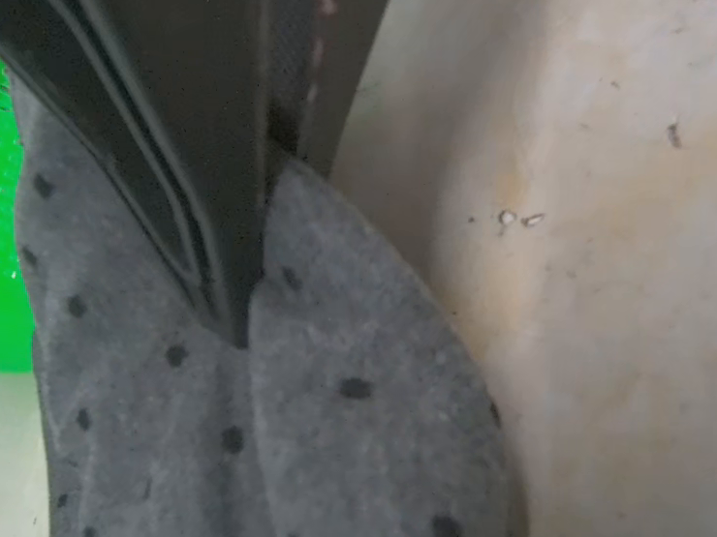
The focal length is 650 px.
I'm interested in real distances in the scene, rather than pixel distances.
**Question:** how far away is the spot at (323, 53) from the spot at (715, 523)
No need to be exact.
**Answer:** 3 inches

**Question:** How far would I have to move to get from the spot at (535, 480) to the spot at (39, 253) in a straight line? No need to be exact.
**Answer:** 5 inches

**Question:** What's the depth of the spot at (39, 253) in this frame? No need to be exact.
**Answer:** 6 inches

